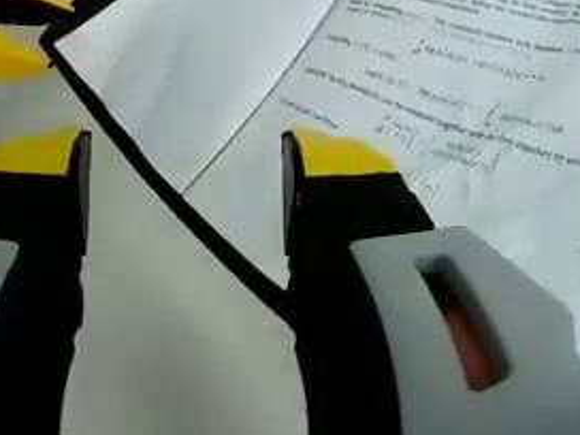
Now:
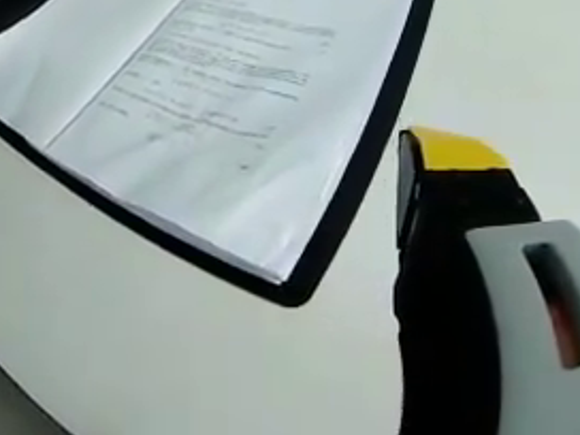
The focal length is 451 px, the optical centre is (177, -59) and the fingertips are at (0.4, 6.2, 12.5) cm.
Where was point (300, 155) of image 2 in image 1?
out of view
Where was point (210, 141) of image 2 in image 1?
[514, 185]
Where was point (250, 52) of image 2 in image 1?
out of view
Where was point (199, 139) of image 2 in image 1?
[491, 181]
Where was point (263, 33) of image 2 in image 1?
out of view
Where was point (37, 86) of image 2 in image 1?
[177, 73]
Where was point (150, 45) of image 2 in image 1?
out of view
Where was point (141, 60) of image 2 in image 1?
[352, 11]
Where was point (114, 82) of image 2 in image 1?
[307, 57]
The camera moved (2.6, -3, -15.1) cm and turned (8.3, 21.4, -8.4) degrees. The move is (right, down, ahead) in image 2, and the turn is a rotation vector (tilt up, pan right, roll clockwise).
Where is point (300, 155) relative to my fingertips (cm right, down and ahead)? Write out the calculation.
Same point in image 1: out of view, so can't triangulate
Estimated depth ≈ 21.3 cm
Right of the camera ≈ 6.5 cm
Down from the camera ≈ 11.3 cm
From the fingertips = (right, down, depth) - fingertips = (6.5, 11.3, 21.3) - (0.4, 6.2, 12.5) = (6.1, 5.1, 8.8) cm
Would closing now pinch that exact spot? no
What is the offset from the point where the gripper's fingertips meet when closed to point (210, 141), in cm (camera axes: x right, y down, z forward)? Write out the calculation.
Same point in image 1: (514, 185)
Lens distortion: too large to triangulate
Estimated depth ≈ 24.5 cm
Right of the camera ≈ 1.9 cm
Down from the camera ≈ 11.7 cm
From the fingertips = (right, down, depth) - fingertips = (1.9, 11.7, 24.5) - (0.4, 6.2, 12.5) = (1.5, 5.5, 12.0) cm
Would closing now pinch that exact spot? no
